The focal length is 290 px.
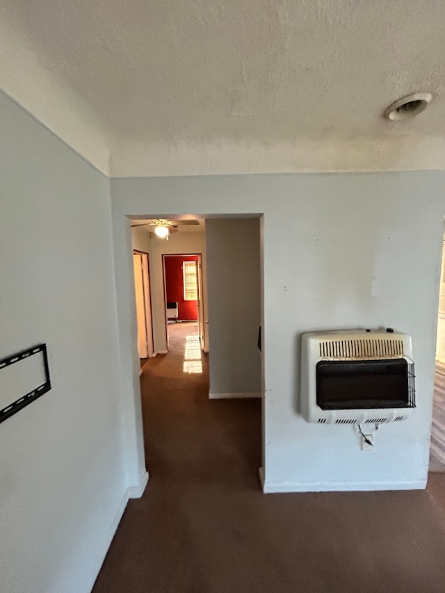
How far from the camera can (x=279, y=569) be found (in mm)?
1484

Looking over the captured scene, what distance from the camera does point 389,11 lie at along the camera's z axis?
0.83 meters

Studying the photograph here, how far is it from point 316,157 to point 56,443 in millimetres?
1928

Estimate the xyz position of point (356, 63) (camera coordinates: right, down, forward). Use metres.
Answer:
(0.48, -0.84, 1.04)

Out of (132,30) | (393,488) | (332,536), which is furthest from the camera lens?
(393,488)

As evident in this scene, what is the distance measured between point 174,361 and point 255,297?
2.22 metres

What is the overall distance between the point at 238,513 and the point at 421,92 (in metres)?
2.44

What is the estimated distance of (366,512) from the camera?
181 cm

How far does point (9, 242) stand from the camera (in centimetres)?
92

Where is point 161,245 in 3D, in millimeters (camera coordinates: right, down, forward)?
(-1125, -938, 5293)

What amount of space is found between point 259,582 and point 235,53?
2.31 metres

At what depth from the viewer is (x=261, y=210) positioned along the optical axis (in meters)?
1.72

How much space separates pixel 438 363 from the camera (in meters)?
4.64

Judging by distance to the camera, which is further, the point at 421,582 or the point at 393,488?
the point at 393,488

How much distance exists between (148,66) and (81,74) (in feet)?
0.87

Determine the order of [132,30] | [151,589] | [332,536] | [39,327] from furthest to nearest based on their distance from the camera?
[332,536]
[151,589]
[39,327]
[132,30]

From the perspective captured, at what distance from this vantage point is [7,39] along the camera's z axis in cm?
88

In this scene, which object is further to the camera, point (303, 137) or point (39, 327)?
point (303, 137)

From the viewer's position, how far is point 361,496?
1933mm

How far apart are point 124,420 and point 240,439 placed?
1.19 m

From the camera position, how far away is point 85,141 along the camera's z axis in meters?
1.41

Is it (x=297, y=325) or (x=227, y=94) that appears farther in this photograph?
(x=297, y=325)

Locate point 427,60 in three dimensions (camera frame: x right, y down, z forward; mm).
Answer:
(731, -844, 1022)
